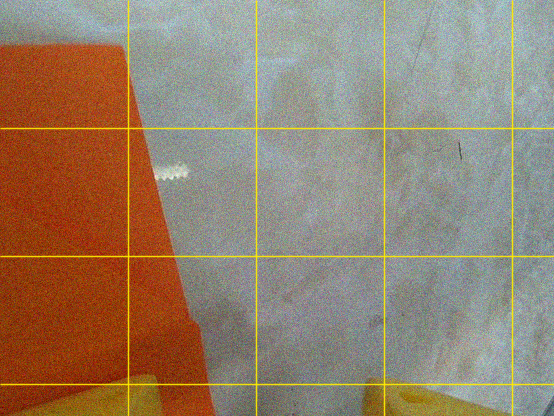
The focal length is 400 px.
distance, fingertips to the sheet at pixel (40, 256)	0.056m.
